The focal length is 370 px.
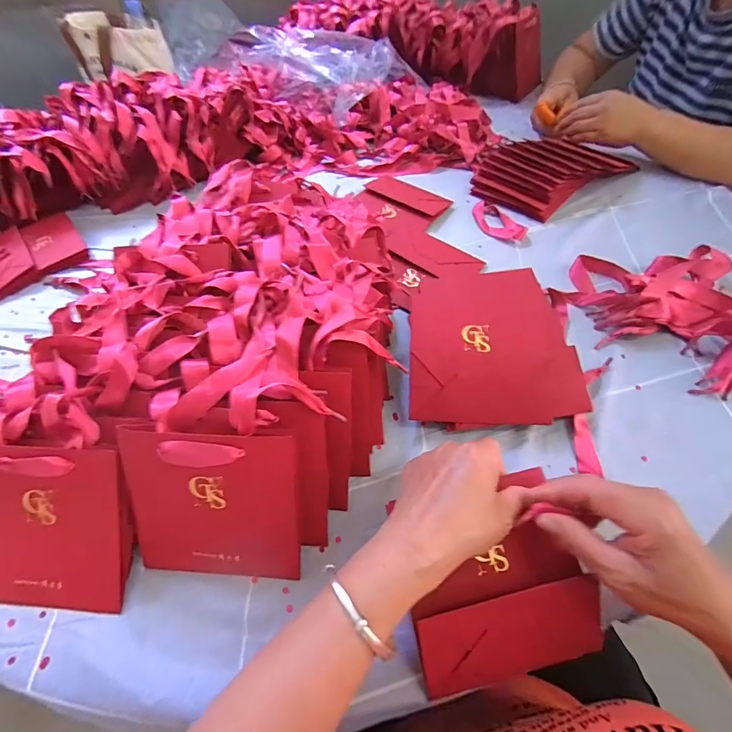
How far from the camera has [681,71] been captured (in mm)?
763

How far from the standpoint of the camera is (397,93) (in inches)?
30.93

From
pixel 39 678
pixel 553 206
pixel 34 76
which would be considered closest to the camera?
pixel 39 678

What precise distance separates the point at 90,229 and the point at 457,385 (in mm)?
678

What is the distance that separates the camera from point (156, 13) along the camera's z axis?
39.42 inches

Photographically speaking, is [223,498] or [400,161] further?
[400,161]

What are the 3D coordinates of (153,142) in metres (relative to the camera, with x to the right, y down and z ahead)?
(-0.359, -0.377, 0.629)

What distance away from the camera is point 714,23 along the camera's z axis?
68.3cm

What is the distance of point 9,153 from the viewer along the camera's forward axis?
587 mm

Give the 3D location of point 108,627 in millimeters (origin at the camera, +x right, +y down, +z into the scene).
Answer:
(-210, 214, 304)

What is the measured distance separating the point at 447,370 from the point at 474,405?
4.4 centimetres

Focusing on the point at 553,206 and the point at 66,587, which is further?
the point at 553,206

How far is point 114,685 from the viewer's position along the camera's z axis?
0.922 ft

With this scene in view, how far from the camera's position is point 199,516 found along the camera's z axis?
0.984ft

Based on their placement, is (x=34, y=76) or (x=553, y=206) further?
(x=34, y=76)

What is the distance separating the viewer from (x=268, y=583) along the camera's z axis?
317 millimetres

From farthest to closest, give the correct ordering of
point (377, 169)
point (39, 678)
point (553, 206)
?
1. point (377, 169)
2. point (553, 206)
3. point (39, 678)

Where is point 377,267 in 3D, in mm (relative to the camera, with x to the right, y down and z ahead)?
(14, -114, 431)

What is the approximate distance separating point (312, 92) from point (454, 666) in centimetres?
108.8

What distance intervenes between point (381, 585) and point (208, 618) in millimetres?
178

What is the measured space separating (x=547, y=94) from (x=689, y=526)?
840mm

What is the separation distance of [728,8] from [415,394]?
3.049ft

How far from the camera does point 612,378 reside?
421 millimetres
